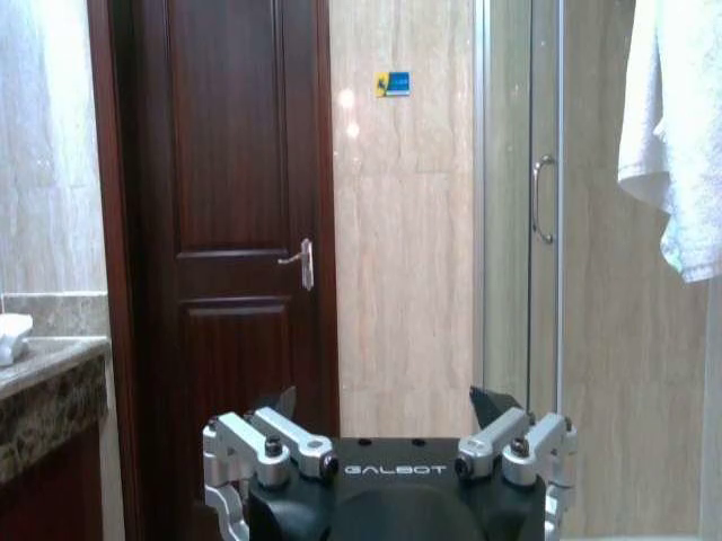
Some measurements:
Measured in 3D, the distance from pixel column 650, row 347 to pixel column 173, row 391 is 190 cm.
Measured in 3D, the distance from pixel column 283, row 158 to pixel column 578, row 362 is 130 cm.
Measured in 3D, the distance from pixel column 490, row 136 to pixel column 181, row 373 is 138 cm.
